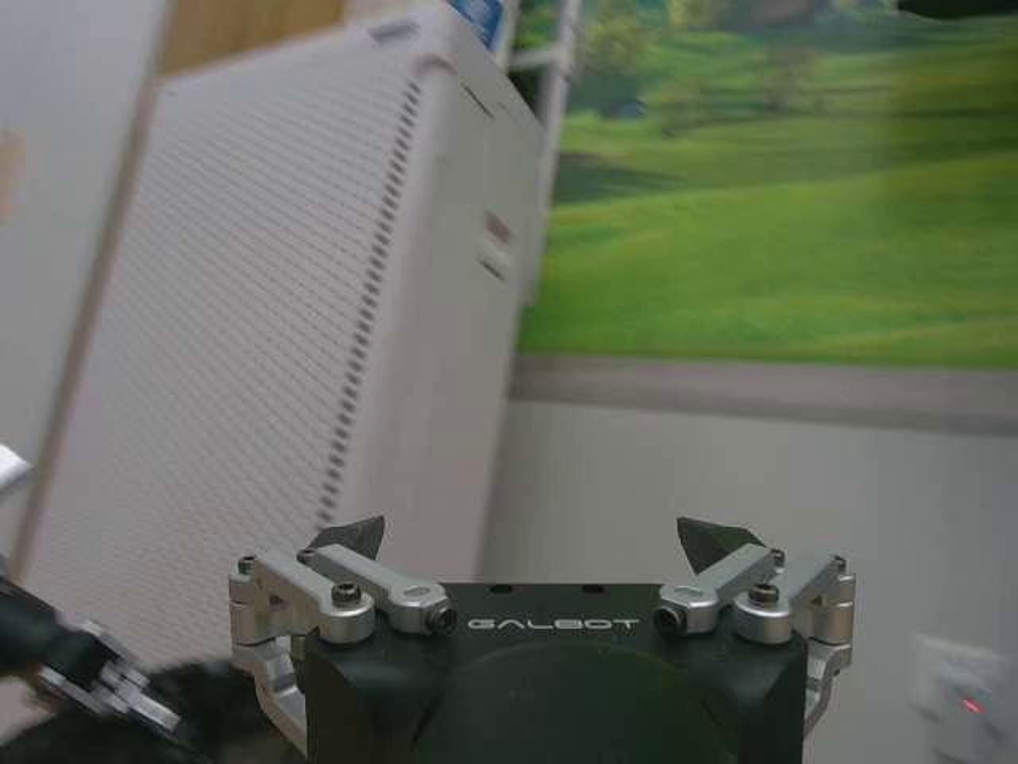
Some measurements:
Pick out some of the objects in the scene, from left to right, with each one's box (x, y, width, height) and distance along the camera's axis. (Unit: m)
white perforated metal cabinet: [27, 5, 514, 657], 0.682 m
green landscape picture: [522, 0, 496, 369], 0.961 m

